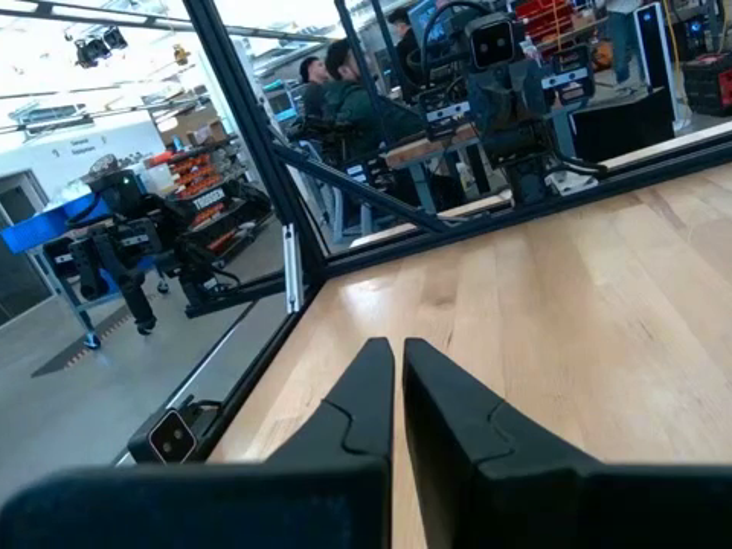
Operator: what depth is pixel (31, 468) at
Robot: 8.1 ft.
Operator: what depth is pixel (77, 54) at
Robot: 16.4 ft.
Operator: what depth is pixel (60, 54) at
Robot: 16.2 ft.
